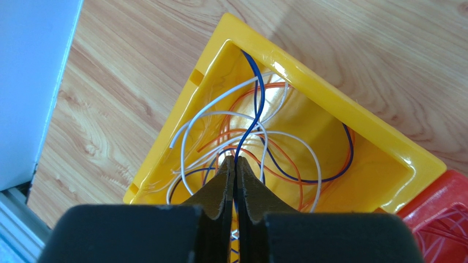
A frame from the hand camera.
How far away is the yellow bin at pixel 334,104 from the hand's fingertips? A rough figure will do.
3 in
